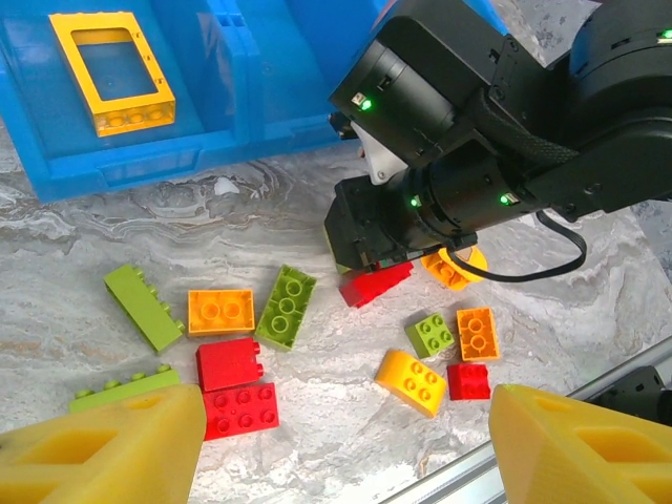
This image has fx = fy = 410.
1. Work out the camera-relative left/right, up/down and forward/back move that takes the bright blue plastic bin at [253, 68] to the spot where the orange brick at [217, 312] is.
left by 0.028 metres, down by 0.179 metres, forward by 0.010 metres
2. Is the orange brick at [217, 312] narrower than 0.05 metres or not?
yes
